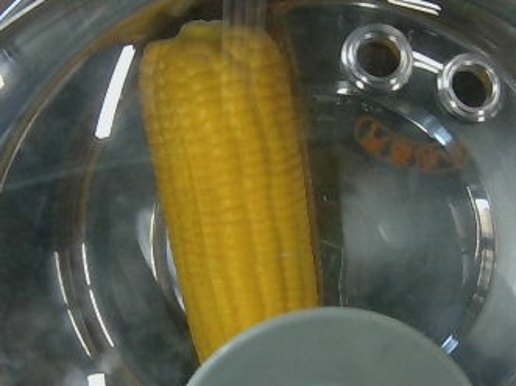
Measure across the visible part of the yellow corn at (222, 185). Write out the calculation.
Physical size ≈ 4.8 cm
Endpoints: (160, 197), (304, 171)
Apparent size = √((304 − 160)² + (197 − 171)²) = 146 px
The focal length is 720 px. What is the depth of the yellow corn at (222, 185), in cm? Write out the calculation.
Distance from the camera = focal length × physical size ÷ apparent size = 720 × 4.8 ÷ 146 = 23.7 cm
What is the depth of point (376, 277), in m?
0.271
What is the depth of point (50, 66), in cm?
19.4
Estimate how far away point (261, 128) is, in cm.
22.6
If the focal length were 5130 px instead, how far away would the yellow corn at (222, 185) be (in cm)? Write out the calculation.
Distance from the camera = focal length × physical size ÷ apparent size = 5130 × 4.8 ÷ 146 = 168.7 cm
